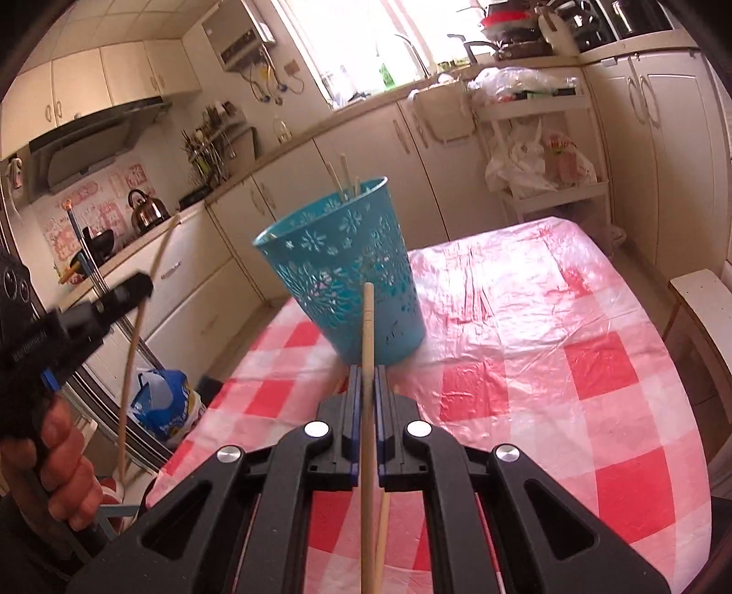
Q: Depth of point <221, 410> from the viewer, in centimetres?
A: Roughly 30.8 centimetres from the viewpoint.
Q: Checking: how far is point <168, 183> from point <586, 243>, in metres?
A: That's roughly 2.252 metres.
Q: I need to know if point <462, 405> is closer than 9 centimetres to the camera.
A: no
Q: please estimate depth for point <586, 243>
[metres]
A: Estimated at 0.276 metres.
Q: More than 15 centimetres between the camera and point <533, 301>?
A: yes
